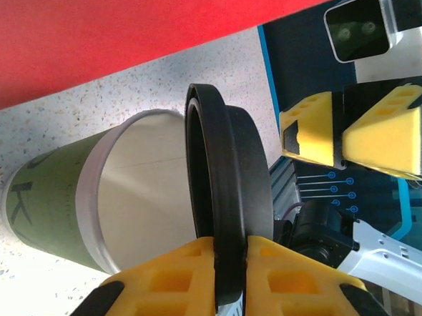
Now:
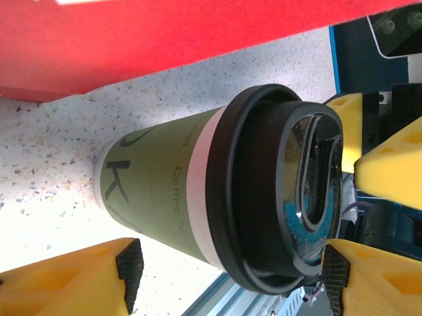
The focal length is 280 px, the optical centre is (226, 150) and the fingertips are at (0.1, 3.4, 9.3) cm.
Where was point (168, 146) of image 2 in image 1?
[64, 167]
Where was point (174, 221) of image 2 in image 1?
[69, 236]
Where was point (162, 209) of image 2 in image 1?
[59, 226]
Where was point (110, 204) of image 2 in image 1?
[16, 228]
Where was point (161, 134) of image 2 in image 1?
[60, 156]
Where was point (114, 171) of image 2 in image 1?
[18, 194]
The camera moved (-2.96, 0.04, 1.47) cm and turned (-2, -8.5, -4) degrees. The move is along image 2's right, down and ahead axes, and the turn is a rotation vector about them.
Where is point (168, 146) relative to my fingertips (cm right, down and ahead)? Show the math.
Same point in image 1: (64, 167)
Lens distortion: small
With the camera's turn undone = (64, 167) rotated by (2, 8.5, 4) degrees = (115, 147)
Disparity in x = 115 − 168 = -53 px
Pixels from centre = 115 − 226 = -111 px
Depth = (focal length × move right − pixels from centre × move ahead) / disparity = (280 × (-2.96) − (-111) × 1.47) / (-53) = (-828.8 − (-163.17)) / (-53) = -665.63 / (-53) = 12.6 cm
Right of the camera = (x − centre x) × depth / focal length = (168 − 226) × 12.6 / 280 = -2.6 cm
Down from the camera = (y − centre y) × depth / focal length = (146 − 150) × 12.6 / 280 = -0.2 cm
Offset = (right, down, depth) − fingertips = (-2.6, -0.2, 12.6) − (0.1, 3.4, 9.3) = (-2.7, -3.6, 3.3) cm
Is that point where the fingertips would close? no
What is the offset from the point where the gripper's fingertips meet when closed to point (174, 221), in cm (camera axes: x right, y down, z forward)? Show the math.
Same point in image 1: (69, 236)
Lens distortion: small
With the camera's turn undone = (69, 236) rotated by (2, 8.5, 4) degrees = (116, 211)
Disparity in x = 116 − 174 = -58 px
Pixels from centre = 116 − 226 = -110 px
Depth = (focal length × move right − pixels from centre × move ahead) / disparity = (280 × (-2.96) − (-110) × 1.47) / (-58) = (-828.8 − (-161.7)) / (-58) = -667.1 / (-58) = 11.5 cm
Right of the camera = (x − centre x) × depth / focal length = (174 − 226) × 11.5 / 280 = -2.1 cm
Down from the camera = (y − centre y) × depth / focal length = (221 − 150) × 11.5 / 280 = 2.9 cm
Offset = (right, down, depth) − fingertips = (-2.1, 2.9, 11.5) − (0.1, 3.4, 9.3) = (-2.2, -0.5, 2.2) cm
Is that point where the fingertips would close? no
